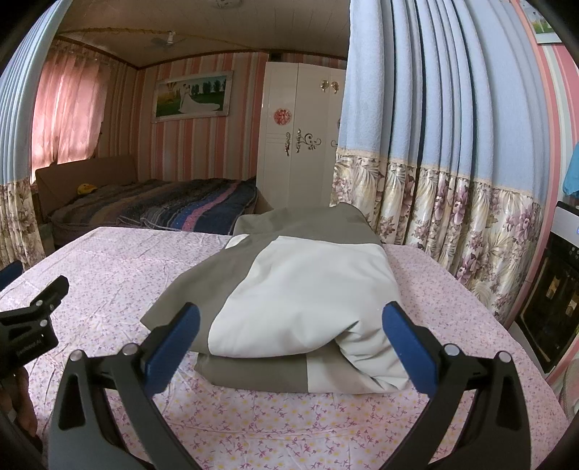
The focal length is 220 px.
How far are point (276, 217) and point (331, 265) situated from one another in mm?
205

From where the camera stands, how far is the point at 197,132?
2.855 m

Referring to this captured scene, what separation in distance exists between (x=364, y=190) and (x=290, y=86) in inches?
93.27

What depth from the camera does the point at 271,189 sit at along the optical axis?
263.8 cm

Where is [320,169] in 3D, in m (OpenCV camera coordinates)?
(0.361, -0.827, 2.548)

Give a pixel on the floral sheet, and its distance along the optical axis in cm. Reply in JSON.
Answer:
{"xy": [108, 274], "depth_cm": 32.8}

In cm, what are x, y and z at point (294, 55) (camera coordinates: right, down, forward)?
(6.1, -258.4, 235.0)

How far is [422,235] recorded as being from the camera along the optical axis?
0.583m

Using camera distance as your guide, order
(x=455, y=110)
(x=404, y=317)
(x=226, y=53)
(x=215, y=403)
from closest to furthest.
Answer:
(x=404, y=317)
(x=215, y=403)
(x=455, y=110)
(x=226, y=53)

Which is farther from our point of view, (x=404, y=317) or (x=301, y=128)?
(x=301, y=128)

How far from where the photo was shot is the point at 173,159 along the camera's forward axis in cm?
298.1

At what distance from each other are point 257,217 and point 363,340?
315mm

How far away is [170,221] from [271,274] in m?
1.334

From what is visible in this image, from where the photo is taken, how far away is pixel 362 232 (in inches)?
14.45

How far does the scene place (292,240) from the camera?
1.055ft

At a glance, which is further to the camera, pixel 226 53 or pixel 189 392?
pixel 226 53

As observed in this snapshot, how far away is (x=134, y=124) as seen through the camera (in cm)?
267.9

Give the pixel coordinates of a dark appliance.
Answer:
(553, 289)

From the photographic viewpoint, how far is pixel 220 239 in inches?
21.26
